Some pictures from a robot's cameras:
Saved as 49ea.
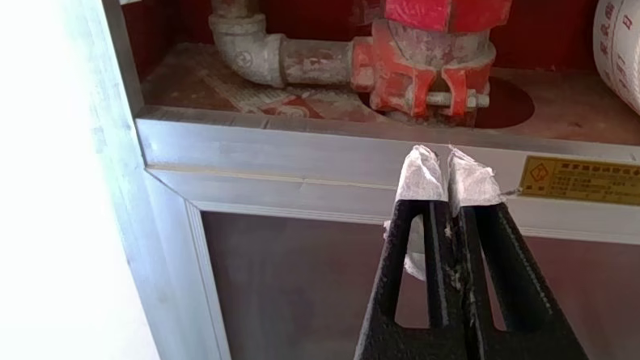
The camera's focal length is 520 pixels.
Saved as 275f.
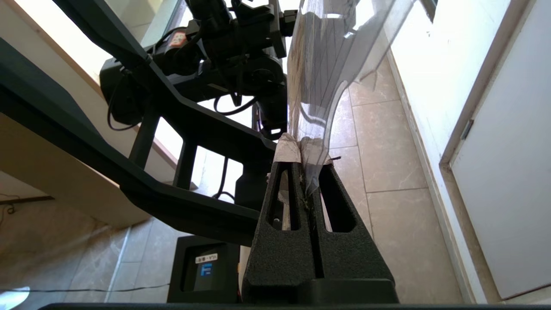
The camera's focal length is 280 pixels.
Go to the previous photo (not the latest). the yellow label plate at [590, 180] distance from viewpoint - 34.7 centimeters
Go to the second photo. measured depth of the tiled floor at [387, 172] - 148.3 centimeters
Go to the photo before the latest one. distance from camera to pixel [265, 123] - 37.7 centimeters
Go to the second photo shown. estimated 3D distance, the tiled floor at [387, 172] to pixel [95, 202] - 147.8 centimeters
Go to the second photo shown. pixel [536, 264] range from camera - 71.1 centimeters
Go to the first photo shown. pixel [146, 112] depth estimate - 38.7 centimeters
